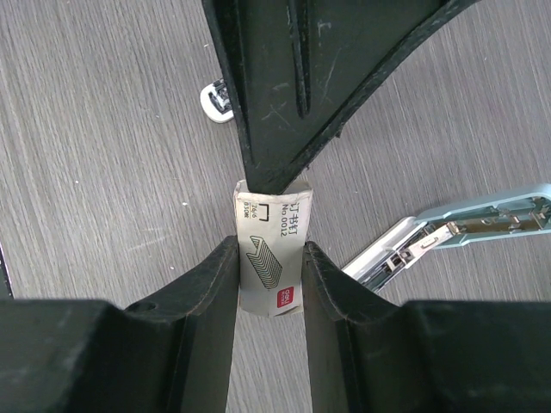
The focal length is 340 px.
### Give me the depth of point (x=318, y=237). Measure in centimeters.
28.1 cm

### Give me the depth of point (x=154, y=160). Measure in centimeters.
25.5 cm

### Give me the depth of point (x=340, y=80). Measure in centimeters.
9.9 cm

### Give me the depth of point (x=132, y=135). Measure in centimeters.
25.2 cm

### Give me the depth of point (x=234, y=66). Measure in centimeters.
10.3 cm

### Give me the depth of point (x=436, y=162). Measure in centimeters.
30.8 cm

